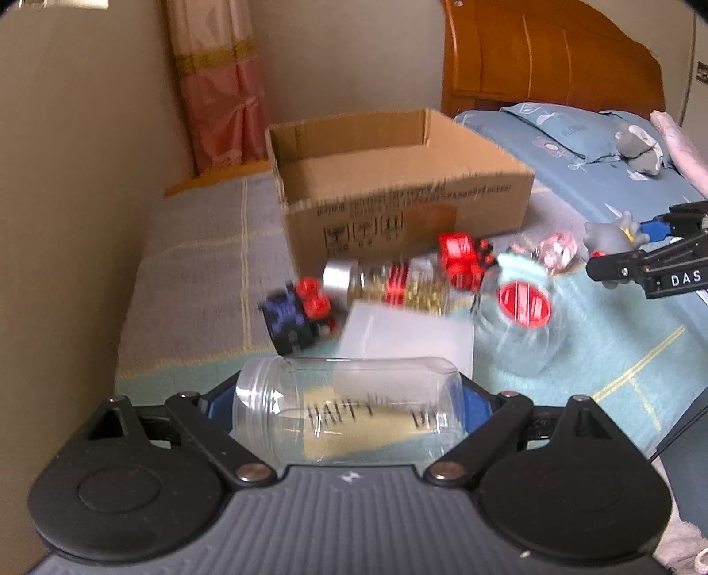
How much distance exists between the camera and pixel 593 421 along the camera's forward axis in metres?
0.072

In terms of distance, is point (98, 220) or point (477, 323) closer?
point (477, 323)

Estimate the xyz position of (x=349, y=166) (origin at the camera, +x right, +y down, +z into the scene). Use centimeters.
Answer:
(-0.1, -17.4, 41.9)

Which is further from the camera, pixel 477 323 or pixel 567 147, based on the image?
pixel 567 147

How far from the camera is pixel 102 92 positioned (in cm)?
30.5

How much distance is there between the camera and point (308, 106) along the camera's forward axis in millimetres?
1073

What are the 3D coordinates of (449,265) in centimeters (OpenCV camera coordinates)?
(8.4, -2.7, 27.1)

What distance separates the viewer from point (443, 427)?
0.111 meters

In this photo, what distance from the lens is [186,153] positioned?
0.766 metres

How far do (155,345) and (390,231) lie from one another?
0.737ft

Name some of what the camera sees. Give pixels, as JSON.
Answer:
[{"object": "clear jar", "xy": [350, 409]}]

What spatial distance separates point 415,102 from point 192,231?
1.162 metres

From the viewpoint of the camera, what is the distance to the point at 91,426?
0.217 ft

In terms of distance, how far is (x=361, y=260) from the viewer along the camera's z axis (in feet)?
0.951

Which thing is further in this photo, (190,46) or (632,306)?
(190,46)

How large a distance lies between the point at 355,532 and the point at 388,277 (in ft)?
0.643

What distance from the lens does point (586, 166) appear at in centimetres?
73.5

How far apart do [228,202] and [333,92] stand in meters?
0.928
